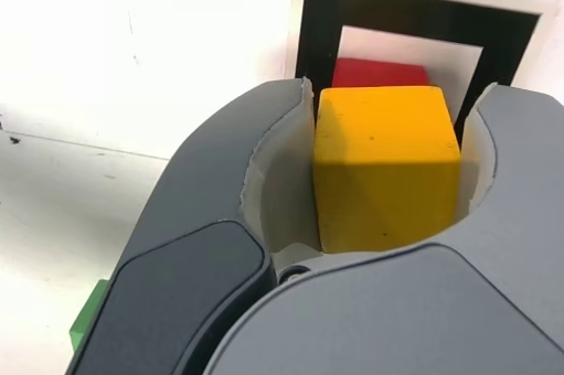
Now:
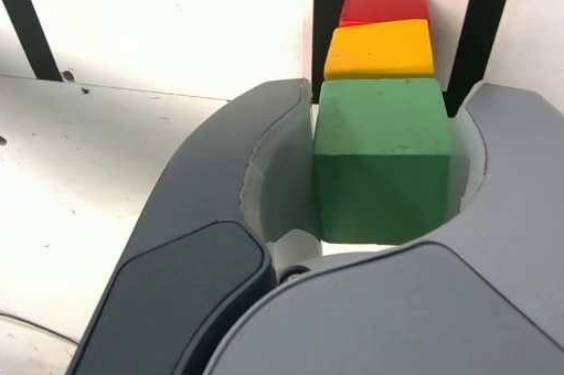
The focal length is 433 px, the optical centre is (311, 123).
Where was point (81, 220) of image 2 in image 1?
[0, 280]
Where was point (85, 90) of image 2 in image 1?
[14, 140]
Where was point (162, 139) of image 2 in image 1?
[106, 199]
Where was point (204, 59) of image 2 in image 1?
[162, 116]
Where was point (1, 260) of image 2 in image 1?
out of view
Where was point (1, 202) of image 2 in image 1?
out of view
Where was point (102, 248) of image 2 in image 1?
[24, 312]
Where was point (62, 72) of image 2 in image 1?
out of view
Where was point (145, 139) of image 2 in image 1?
[85, 198]
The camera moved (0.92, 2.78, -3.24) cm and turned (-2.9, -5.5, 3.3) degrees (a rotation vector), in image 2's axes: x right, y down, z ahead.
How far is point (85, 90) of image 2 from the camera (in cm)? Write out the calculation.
Same point in image 1: (14, 140)
Lens distortion: small
Without the rotation = (14, 140) rotated by (2.9, 5.5, -3.3) degrees = (73, 133)
Parallax in y = 133 − 90 = 43 px
Pixels from centre = 133 − 123 = 10 px
Depth = (focal length × move down − pixels from centre × move ahead) ÷ parallax = (433 × 2.78 − 10 × (-3.24)) ÷ 43 = (1203.74 − (-32.4)) ÷ 43 = 1236.14 ÷ 43 = 28.7 cm
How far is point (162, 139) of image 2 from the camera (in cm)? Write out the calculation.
Same point in image 1: (106, 199)
Lens distortion: small
Without the rotation = (106, 199) rotated by (2.9, 5.5, -3.3) degrees = (160, 184)
Parallax in y = 184 − 139 = 45 px
Pixels from centre = 184 − 123 = 61 px
Depth = (focal length × move down − pixels from centre × move ahead) ÷ parallax = (433 × 2.78 − 61 × (-3.24)) ÷ 45 = (1203.74 − (-197.64)) ÷ 45 = 1401.38 ÷ 45 = 31.1 cm
